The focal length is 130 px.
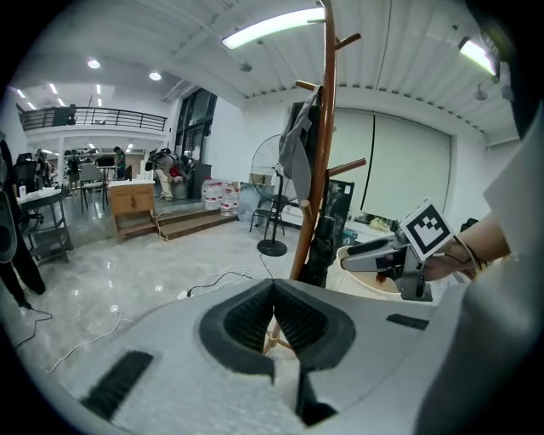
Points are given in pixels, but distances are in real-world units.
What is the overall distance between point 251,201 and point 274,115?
78.82 inches

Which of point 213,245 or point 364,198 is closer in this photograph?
point 213,245

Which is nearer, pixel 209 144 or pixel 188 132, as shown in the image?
pixel 209 144

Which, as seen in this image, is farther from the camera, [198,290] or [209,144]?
[209,144]

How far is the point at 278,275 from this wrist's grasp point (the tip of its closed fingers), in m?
1.255

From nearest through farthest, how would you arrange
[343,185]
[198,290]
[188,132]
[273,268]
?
[198,290]
[273,268]
[343,185]
[188,132]

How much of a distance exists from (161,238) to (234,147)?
2686 millimetres

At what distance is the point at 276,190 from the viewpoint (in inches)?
103.50

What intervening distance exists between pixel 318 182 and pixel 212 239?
1.797 meters

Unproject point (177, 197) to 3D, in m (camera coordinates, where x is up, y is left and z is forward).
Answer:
(0.451, 2.243, 2.619)

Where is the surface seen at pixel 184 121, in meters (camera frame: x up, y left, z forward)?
(4.509, 4.141, 4.490)

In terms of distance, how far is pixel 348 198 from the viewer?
1587mm

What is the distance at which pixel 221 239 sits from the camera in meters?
1.788

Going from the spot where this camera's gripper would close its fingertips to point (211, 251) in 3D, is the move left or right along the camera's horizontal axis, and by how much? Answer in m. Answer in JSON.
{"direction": "left", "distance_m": 0.752}

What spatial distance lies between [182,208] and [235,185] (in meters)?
1.322

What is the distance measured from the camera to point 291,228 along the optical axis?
2.607m

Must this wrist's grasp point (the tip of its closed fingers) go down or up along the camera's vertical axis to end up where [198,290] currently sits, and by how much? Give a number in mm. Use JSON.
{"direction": "down", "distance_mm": 552}

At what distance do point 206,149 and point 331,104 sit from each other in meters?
4.959

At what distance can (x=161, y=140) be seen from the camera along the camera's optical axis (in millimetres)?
4738

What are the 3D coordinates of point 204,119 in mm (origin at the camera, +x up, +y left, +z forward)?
(3615, 2505, 3755)

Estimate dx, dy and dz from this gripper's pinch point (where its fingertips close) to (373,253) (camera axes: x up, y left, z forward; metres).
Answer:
(-0.008, -0.159, 0.064)

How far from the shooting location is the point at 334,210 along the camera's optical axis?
5.621 ft

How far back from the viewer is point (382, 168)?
1860 mm

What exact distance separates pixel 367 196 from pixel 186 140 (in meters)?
6.704

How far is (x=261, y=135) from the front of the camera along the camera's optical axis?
2.621m

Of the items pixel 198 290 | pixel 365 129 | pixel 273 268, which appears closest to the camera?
pixel 198 290

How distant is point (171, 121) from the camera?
14.967ft
